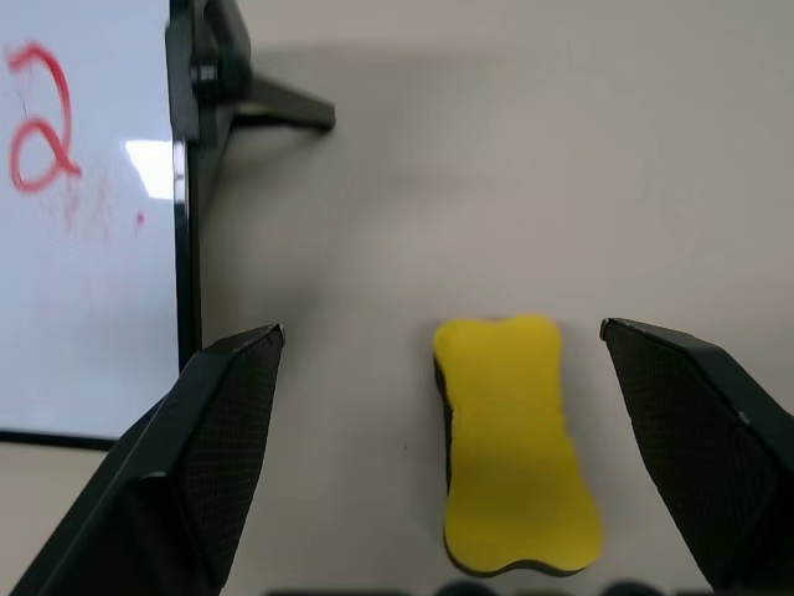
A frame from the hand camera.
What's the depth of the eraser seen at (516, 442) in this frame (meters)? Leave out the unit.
0.143

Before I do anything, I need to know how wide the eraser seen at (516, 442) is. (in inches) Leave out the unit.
1.4

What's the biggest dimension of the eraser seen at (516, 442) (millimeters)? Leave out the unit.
73

